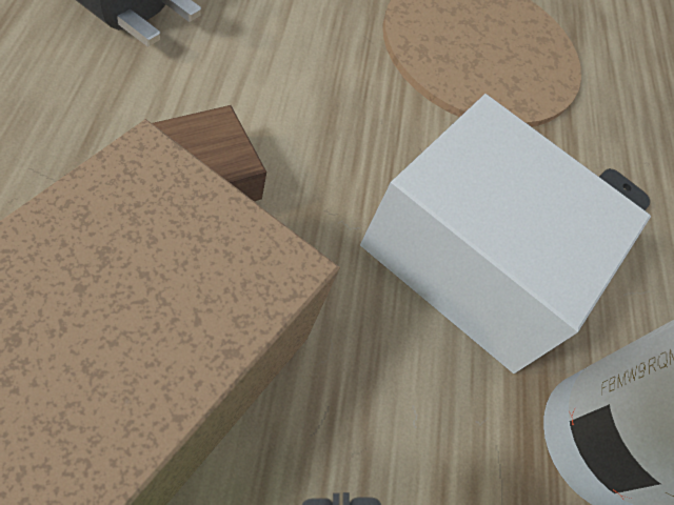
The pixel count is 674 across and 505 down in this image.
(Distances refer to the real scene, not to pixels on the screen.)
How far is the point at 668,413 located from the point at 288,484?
101 millimetres

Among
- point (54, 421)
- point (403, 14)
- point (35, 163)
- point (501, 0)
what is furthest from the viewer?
point (501, 0)

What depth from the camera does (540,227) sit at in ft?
0.58

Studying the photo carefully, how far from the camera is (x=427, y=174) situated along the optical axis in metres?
0.18

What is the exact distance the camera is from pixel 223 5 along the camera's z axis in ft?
0.84

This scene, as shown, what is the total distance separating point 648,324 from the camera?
0.718 ft

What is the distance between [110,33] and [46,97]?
4.1cm

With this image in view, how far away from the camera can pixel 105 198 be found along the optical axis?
139mm

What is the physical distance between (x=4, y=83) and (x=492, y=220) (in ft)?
0.59

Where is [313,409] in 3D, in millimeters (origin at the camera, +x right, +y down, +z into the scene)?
(-7, 48, 177)

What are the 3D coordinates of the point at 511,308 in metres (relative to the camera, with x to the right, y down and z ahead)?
(0.053, 0.017, 0.176)

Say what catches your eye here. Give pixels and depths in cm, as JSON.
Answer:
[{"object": "box", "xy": [140, 323], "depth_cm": 12.6}, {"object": "coaster", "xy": [483, 55], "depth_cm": 26.9}, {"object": "block", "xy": [220, 146], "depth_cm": 19.5}]

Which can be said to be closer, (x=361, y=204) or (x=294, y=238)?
(x=294, y=238)

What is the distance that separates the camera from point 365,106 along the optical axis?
243 millimetres

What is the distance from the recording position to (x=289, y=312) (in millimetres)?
134

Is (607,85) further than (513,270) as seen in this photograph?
Yes

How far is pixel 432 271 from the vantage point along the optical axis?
7.48 inches

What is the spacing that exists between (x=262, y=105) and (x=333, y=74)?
0.122 ft
